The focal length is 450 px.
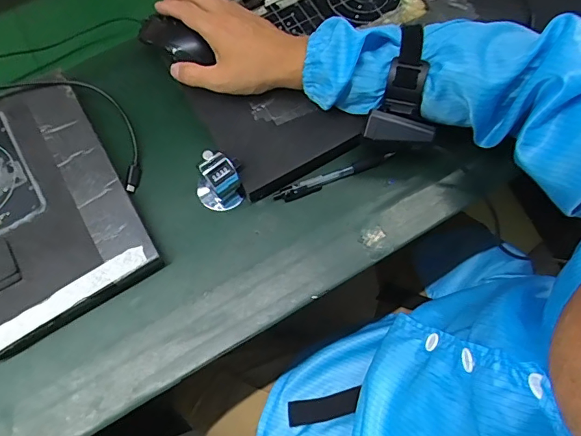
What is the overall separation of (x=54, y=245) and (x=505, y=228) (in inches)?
35.05

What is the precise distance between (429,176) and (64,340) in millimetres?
406

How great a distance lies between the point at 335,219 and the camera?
18.65 inches

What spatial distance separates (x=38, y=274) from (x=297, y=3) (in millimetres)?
405

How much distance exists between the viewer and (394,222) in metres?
0.47

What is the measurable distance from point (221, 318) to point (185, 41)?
0.948ft

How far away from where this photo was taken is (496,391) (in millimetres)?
312

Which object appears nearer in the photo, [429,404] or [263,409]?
[429,404]

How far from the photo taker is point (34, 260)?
1.429 feet

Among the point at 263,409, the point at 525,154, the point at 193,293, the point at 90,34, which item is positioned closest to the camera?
the point at 525,154

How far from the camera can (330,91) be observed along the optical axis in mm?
441

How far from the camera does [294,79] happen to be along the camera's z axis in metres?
0.46

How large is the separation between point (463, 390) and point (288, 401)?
265 millimetres

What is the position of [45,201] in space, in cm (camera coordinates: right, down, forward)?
(-24.6, -1.7, 45.4)

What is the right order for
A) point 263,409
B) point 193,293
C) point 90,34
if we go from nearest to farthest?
point 193,293 → point 90,34 → point 263,409

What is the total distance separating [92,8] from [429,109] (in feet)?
2.00

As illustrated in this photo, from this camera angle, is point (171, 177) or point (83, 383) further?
point (171, 177)

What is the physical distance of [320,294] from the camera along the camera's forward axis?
448 millimetres

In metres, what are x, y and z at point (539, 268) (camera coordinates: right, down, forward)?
(0.564, 0.114, 1.022)

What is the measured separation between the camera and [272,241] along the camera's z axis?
0.47 metres

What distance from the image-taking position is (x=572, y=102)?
36.5 cm

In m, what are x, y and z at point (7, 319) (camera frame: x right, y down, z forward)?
(-0.264, 0.095, 0.421)
